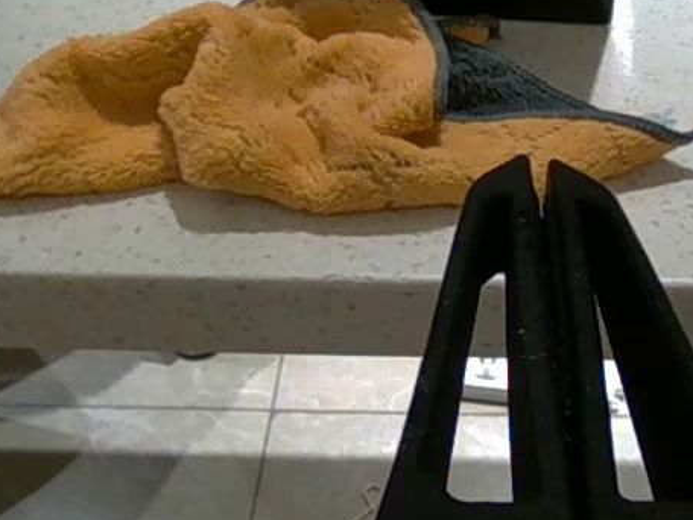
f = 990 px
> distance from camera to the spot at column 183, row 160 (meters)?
0.327
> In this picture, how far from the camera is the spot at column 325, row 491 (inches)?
50.8
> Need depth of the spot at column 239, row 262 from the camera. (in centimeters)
31.3
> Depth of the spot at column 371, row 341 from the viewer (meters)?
0.320
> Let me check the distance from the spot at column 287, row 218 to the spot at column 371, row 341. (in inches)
1.9
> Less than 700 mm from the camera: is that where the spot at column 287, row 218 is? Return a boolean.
True
